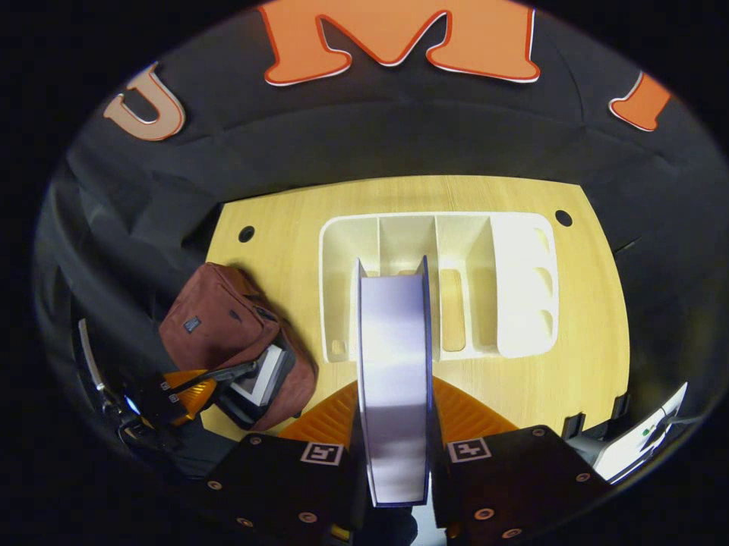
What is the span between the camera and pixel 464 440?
0.065 meters

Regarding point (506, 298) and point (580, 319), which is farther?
point (580, 319)

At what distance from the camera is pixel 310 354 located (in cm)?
46.6

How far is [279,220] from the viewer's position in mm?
606

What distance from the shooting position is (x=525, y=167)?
411 millimetres

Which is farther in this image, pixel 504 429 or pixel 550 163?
pixel 550 163

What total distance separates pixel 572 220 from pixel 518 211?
171mm

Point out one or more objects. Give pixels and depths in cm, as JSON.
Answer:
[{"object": "thin book", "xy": [394, 364], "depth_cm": 9.9}, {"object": "white bookshelf", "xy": [519, 281], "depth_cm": 28.0}]

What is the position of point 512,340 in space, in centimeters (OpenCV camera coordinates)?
(19.0, 9.9, 26.4)

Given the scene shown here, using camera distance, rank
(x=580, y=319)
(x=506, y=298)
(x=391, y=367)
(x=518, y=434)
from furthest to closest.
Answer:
(x=580, y=319)
(x=506, y=298)
(x=391, y=367)
(x=518, y=434)

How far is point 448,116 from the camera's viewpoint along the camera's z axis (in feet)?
0.979

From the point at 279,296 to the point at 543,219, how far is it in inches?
20.83

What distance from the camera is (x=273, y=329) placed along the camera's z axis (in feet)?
1.364

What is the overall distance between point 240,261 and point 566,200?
2.898 feet

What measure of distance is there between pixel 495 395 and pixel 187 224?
2.911 feet

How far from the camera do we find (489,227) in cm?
30.9

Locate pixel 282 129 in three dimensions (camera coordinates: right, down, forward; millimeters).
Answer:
(-156, -292, 350)

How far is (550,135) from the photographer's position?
27.2cm
